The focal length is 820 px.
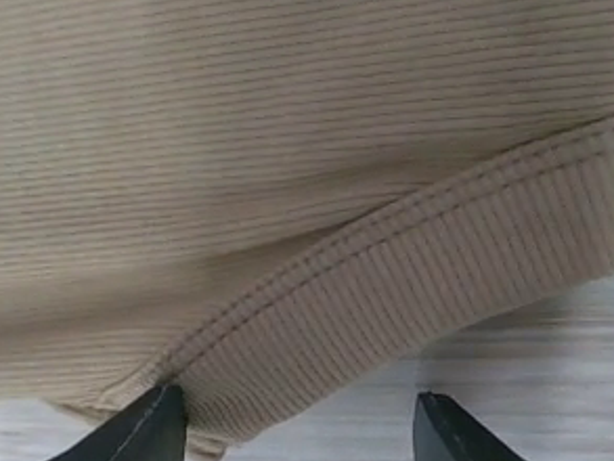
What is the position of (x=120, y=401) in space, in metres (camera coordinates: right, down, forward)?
(-0.037, 0.034, 0.158)

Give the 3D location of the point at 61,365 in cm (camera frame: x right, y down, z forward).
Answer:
(-4.9, 2.7, 16.1)

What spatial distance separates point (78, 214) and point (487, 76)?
0.08m

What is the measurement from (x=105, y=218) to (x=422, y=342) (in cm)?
6.2

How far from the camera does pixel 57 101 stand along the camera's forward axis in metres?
0.15

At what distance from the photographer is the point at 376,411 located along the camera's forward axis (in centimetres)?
15.3

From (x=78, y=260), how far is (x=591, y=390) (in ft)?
0.32

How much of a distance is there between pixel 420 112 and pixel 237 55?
31mm

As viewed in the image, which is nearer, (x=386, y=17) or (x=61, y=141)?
(x=386, y=17)

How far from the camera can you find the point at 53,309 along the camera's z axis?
16.2 centimetres

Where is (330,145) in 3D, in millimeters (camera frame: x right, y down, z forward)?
(4, -14, 136)

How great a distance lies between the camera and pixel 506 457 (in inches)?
4.15

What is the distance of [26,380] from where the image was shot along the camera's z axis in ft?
0.54

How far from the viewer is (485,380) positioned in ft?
0.47

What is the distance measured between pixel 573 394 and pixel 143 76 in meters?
0.09

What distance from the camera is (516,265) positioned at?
0.13m

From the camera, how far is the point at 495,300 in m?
0.13

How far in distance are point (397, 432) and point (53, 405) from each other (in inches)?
2.88

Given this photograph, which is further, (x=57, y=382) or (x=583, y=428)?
(x=57, y=382)

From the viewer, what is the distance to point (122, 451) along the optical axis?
106mm

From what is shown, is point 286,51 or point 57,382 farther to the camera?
point 57,382
